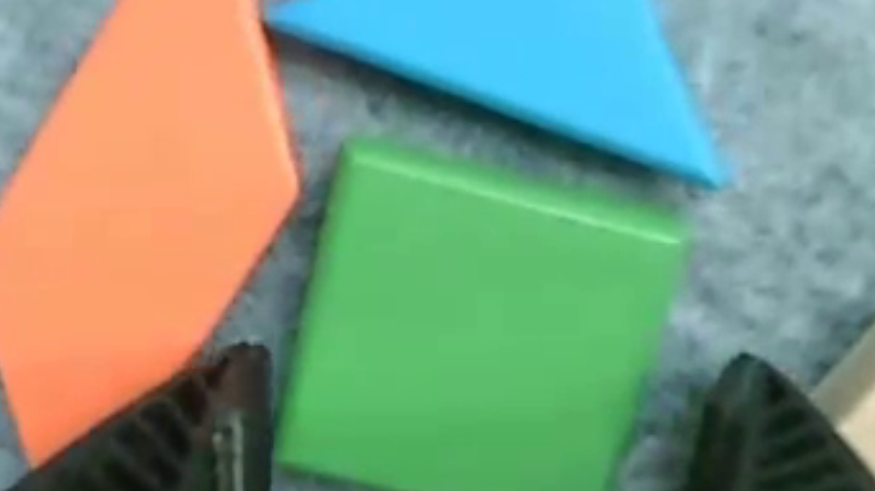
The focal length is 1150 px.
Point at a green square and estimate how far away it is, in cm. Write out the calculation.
Pixel: (487, 303)
Opposite edges: (308, 296), (644, 378)
Span in the image = √((644 − 308)² + (378 − 296)²) = 346 px
Real span ≈ 3.5 cm
Depth = focal length × real span / span in the image = 1150 × 3.5 / 346 = 11.6 cm
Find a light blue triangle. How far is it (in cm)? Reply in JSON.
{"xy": [515, 8], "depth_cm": 10.9}
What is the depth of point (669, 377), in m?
0.125
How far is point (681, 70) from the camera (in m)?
0.118
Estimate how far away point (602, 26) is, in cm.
10.8
